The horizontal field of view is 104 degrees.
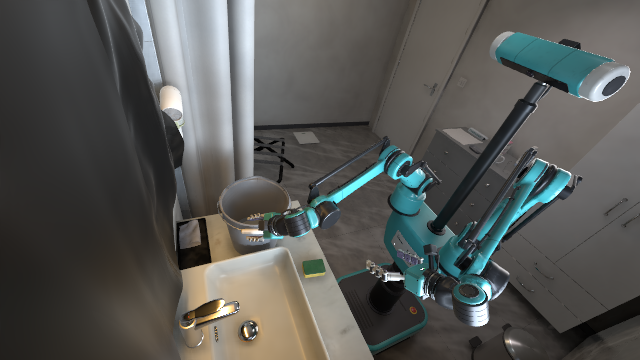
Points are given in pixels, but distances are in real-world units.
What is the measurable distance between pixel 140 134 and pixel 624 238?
2453mm

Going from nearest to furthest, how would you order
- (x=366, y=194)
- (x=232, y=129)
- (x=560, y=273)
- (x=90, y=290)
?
(x=90, y=290), (x=232, y=129), (x=560, y=273), (x=366, y=194)

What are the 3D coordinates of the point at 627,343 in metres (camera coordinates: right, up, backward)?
(1.640, -0.872, -1.335)

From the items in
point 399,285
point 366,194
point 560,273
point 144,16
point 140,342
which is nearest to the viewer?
point 140,342

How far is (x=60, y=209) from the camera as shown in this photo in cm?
21.3

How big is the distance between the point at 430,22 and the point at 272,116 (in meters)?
2.21

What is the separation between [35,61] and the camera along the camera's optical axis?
205 mm

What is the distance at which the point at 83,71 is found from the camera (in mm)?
295

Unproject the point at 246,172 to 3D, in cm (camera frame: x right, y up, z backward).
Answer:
(-41.9, 4.3, -142.8)

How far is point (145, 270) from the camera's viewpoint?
1.490 feet

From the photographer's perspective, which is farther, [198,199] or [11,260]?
[198,199]

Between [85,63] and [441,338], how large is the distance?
225.1 centimetres

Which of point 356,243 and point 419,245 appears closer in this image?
point 419,245

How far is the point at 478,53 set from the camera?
2.48 metres

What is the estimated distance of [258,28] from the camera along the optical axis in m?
2.69

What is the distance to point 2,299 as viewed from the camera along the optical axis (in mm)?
129

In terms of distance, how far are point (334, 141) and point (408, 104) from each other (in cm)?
110.2

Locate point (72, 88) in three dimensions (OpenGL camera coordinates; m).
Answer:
(-0.262, 0.097, -0.265)

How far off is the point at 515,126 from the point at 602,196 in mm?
1361

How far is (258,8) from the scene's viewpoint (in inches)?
101.47

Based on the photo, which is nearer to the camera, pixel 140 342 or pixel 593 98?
pixel 140 342

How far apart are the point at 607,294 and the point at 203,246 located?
244.1cm

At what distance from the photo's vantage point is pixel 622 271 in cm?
152.7
